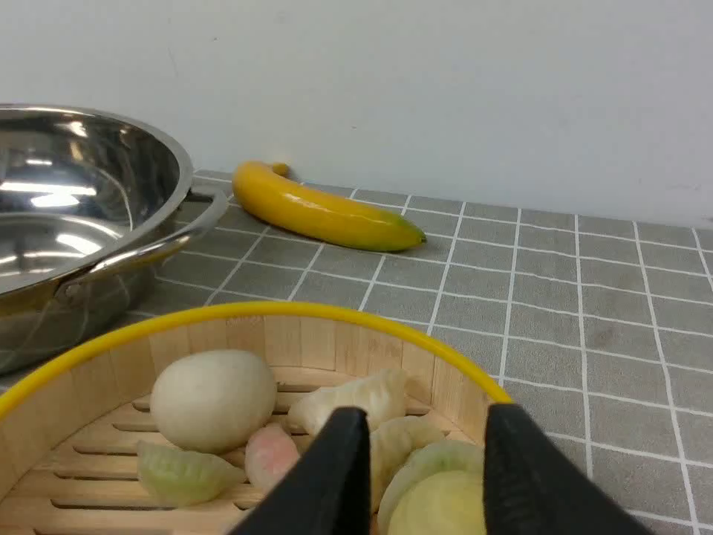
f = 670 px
| the pot at [27, 224] distance from point [626, 400] (mm) | 387 |
| point [668, 287] distance from point [548, 256] (mm) | 80 |
| point [653, 202] distance from point [526, 272] (mm) | 139 |
| point [312, 264] distance from point [272, 54] (mm) | 171 |
| point [653, 202] distance from lens (mm) | 509 |
| the pot at [27, 224] depth value (mm) | 458 |
